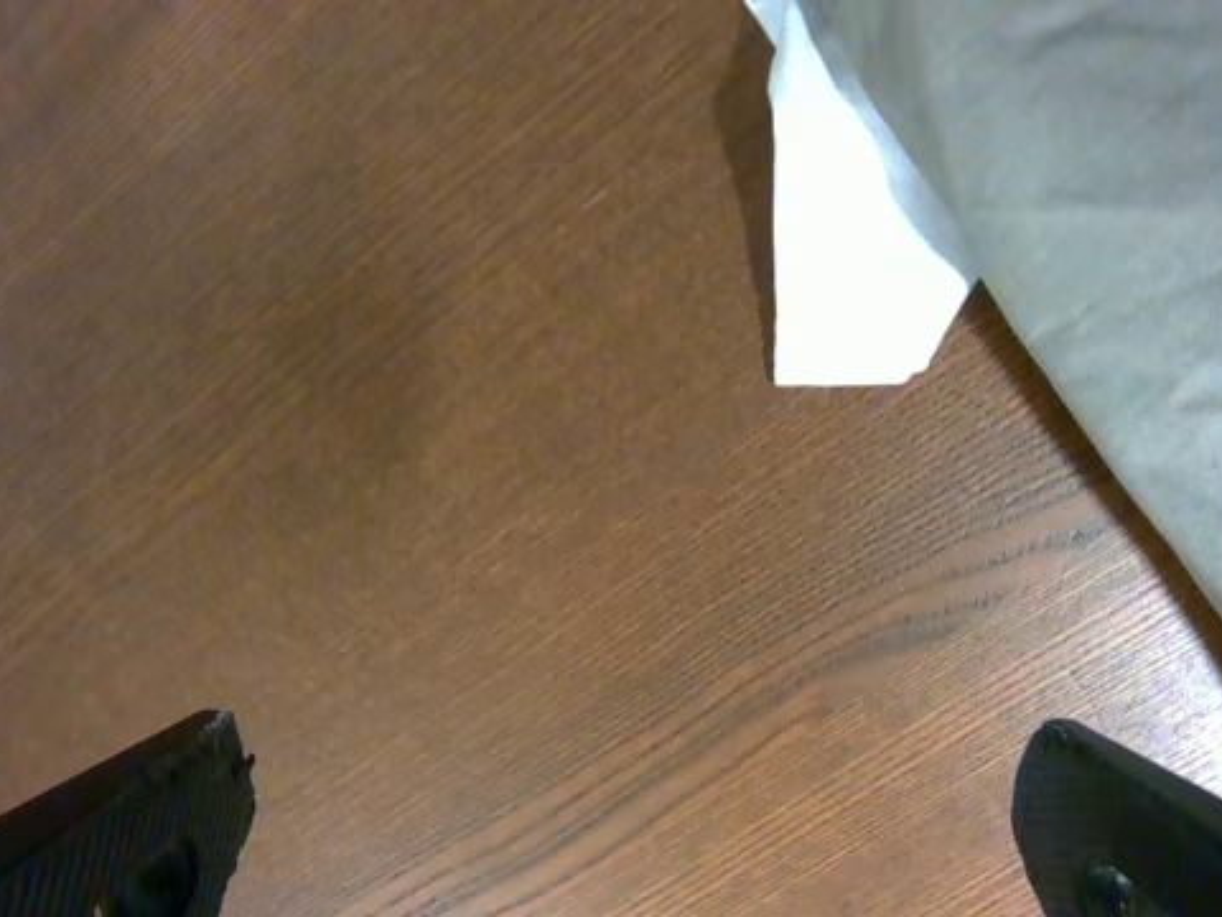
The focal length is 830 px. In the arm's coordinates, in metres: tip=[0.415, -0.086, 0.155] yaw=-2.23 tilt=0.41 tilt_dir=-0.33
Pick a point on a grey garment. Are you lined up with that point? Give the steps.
Grey garment: at (1185, 154)
Spot straight below the gripper: (706, 549)
Offset right in the image ≈ 0.120 m
Offset up in the image ≈ 0.108 m
Image right, in the arm's axes = (cos(yaw), sin(yaw)) = (cos(-2.23), sin(-2.23)) = (-0.612, -0.790)
Image up, in the arm's axes = (-sin(yaw), cos(yaw)) = (0.790, -0.612)
Move = offset right * image right + offset up * image up = 0.120 * (-0.612, -0.790) + 0.108 * (0.790, -0.612) = (0.012, -0.161) m
New position = tip + move = (0.415, -0.086) + (0.012, -0.161) = (0.427, -0.247) m
Distance to move = sqrt(0.012^2 + (-0.161)^2) = 0.161 m
Lined up (within 0.02 m)? 0.161 >= 0.02, so no
